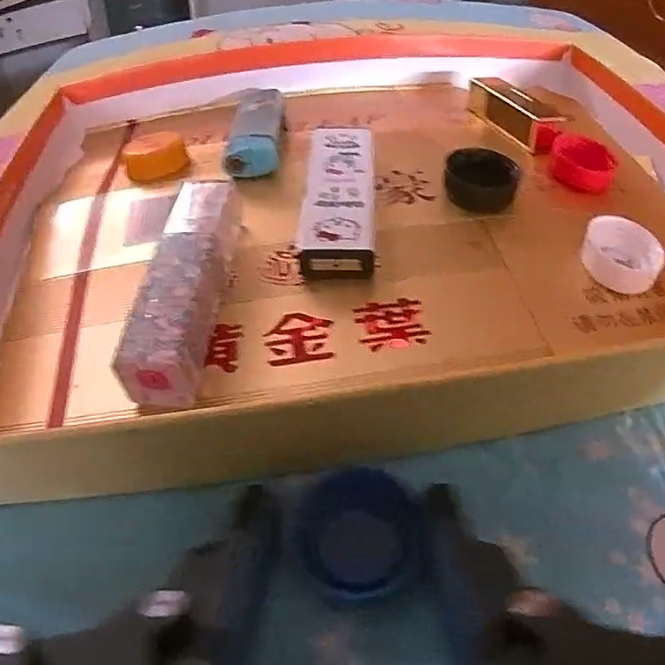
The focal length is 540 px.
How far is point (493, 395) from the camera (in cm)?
11.8
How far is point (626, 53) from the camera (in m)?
0.375
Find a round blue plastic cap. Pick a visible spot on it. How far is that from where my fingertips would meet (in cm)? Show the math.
Where the fingertips would meet: pixel (349, 501), depth ≈ 13.1 cm
Round blue plastic cap: pixel (355, 545), depth ≈ 11.5 cm
Ahead = object depth - fingertip depth = 11.5 - 13.1 = -1.6 cm
Right of the fingertips ≈ 0.1 cm
Down from the fingertips ≈ 0.6 cm
Distance = √(ahead² + right² + down²) = √((-1.6)² + 0.1² + 0.6²) = 1.7 cm
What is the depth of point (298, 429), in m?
0.114
